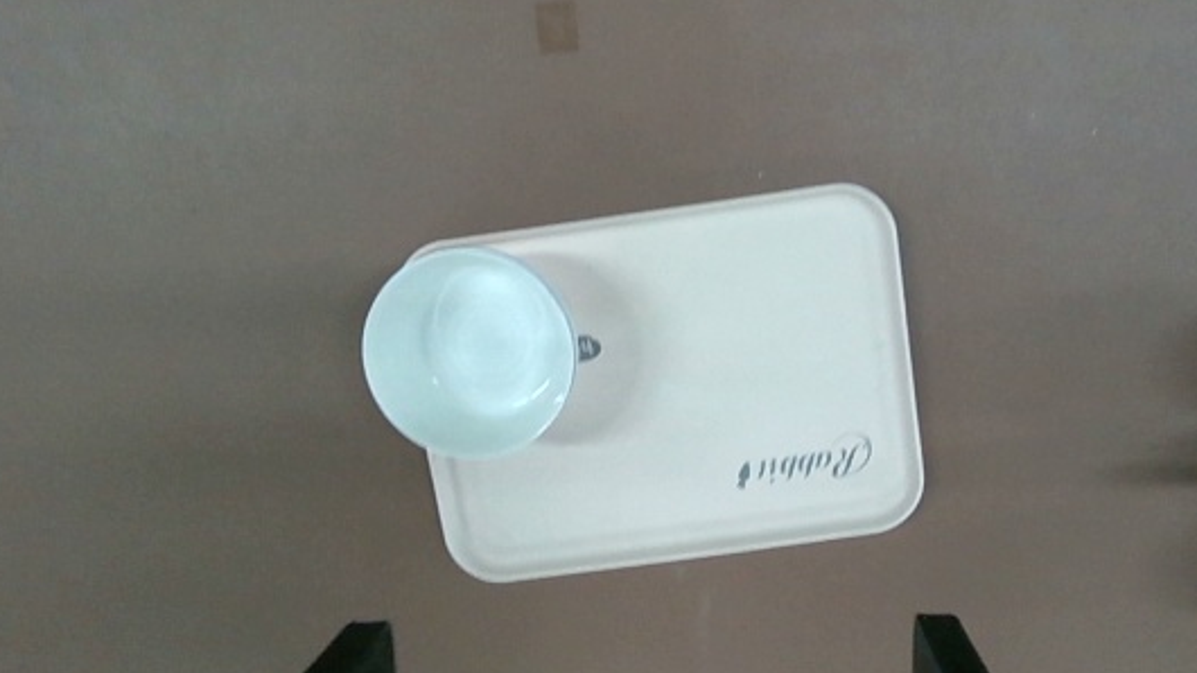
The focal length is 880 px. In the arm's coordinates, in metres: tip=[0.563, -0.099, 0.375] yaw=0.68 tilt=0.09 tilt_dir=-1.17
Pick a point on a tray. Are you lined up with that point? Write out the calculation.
Tray: pixel (730, 407)
Where the gripper would land: (712, 299)
Offset right in the image ≈ 0.010 m
Offset up in the image ≈ -0.069 m
Image right, in the arm's axes = (cos(yaw), sin(yaw)) = (cos(0.68), sin(0.68)) = (0.778, 0.629)
Image up, in the arm's axes = (-sin(yaw), cos(yaw)) = (-0.629, 0.778)
Move = offset right × image right + offset up × image up = 0.010 × (0.778, 0.629) + (-0.069) × (-0.629, 0.778) = (0.051, -0.047) m
Goal = tip + move = (0.563, -0.099) + (0.051, -0.047) = (0.614, -0.146) m
Length of the move = √(0.051² + (-0.047)²) = 0.069 m
Lined up (within 0.02 m)? 0.069 ≥ 0.02, so no
